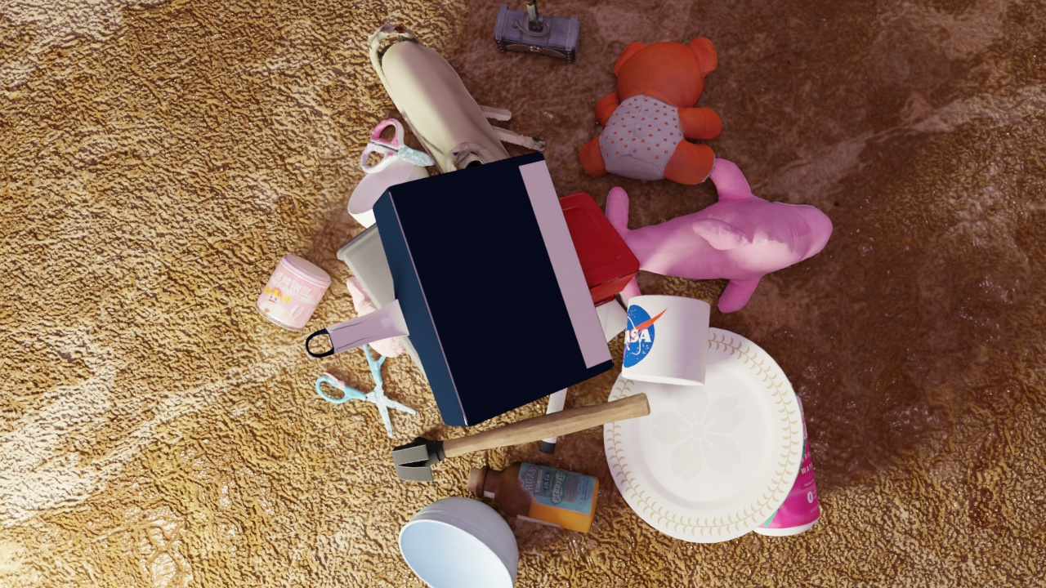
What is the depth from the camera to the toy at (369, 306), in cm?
91.6
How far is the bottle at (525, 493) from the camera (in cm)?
91.3
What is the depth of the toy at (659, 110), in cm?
87.3
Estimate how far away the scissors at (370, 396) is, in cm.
96.0
